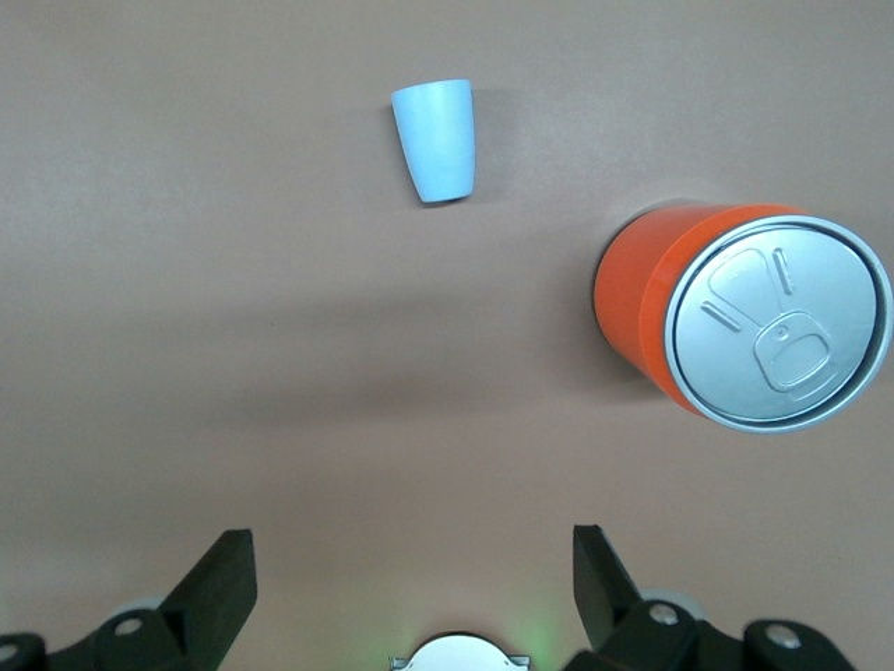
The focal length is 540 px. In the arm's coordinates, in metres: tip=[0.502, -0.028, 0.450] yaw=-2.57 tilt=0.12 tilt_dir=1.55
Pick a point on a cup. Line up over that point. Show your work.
Cup: at (436, 139)
Spot straight below the gripper: (464, 303)
Error right in the image ≈ -0.022 m
Error up in the image ≈ 0.167 m
Image right, in the arm's axes = (cos(yaw), sin(yaw)) = (cos(-2.57), sin(-2.57)) = (-0.841, -0.541)
Image up, in the arm's axes = (-sin(yaw), cos(yaw)) = (0.541, -0.841)
Move = error right × image right + error up × image up = -0.022 × (-0.841, -0.541) + 0.167 × (0.541, -0.841) = (0.109, -0.129) m
Goal = tip + move = (0.502, -0.028) + (0.109, -0.129) = (0.611, -0.157) m
Length of the move = √(0.109² + (-0.129)²) = 0.169 m
Lined up before the move (within 0.02 m)? 0.169 ≥ 0.02, so no
